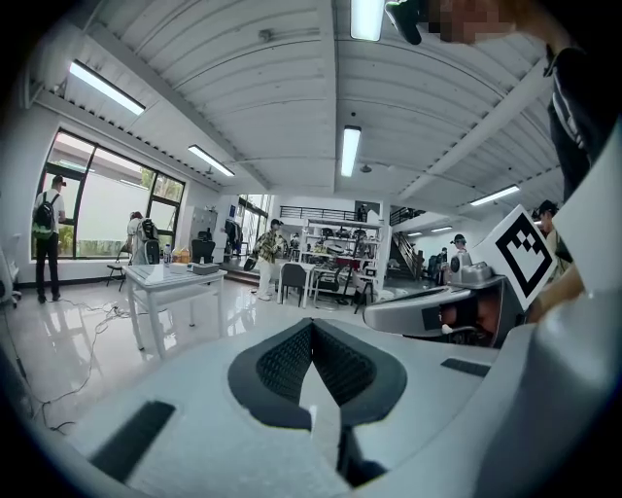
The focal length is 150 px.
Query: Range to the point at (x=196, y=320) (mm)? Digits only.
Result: 1541
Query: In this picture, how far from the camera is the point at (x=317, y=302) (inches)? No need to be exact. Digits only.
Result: 117
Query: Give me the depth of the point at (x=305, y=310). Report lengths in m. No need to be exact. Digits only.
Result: 2.52
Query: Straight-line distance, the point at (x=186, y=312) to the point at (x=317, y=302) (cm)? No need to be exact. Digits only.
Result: 236
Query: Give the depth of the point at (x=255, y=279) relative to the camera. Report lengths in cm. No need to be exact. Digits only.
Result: 379
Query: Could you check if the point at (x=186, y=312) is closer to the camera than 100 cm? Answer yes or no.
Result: no
